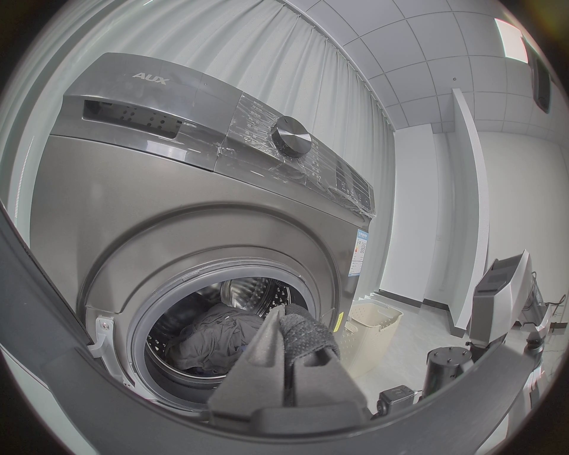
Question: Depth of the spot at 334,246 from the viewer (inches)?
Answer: Maybe 10.9in.

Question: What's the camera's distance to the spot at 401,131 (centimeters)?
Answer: Close to 221.2cm.

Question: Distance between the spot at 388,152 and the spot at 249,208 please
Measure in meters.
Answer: 2.818m or so.

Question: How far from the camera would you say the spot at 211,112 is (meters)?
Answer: Maybe 0.129m.

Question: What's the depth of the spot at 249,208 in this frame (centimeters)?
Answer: The spot at 249,208 sits about 17.9cm away.

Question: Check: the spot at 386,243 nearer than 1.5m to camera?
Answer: No

